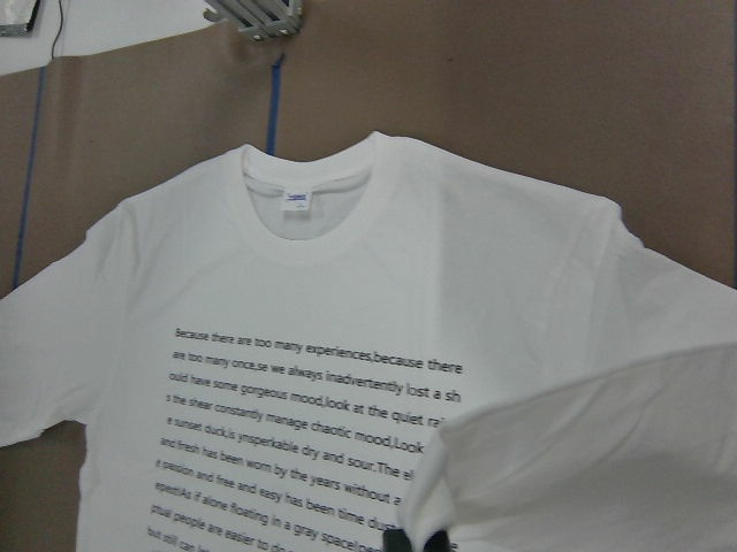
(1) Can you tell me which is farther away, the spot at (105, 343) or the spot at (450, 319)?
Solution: spot at (105, 343)
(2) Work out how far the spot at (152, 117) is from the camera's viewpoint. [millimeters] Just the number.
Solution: 618
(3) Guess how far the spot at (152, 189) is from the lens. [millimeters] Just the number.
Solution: 604
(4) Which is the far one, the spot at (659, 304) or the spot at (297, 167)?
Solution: spot at (297, 167)
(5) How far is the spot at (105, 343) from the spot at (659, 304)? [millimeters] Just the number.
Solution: 557
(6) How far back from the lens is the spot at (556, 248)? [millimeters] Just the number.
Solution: 400
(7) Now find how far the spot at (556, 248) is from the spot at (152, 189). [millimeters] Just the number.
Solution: 444
